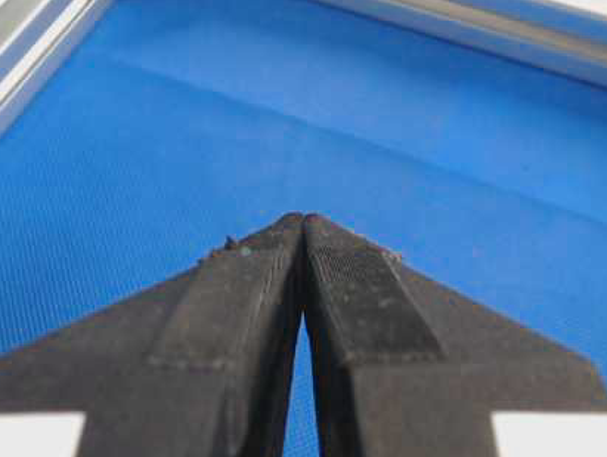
- the point at x=436, y=15 or the point at x=288, y=442 farther away: The point at x=436, y=15
- the point at x=242, y=295 or the point at x=559, y=373 farther away: The point at x=242, y=295
- the point at x=5, y=102 or the point at x=73, y=435 farther away: The point at x=5, y=102
- d(the point at x=436, y=15, the point at x=5, y=102): 5.8 in
- the point at x=350, y=135 distance from lens: 11.9 in
- spatial distance the point at x=350, y=135 to the point at x=242, y=295: 8.1 in
- line length the point at x=73, y=435 to the point at x=288, y=442: 6.8 in
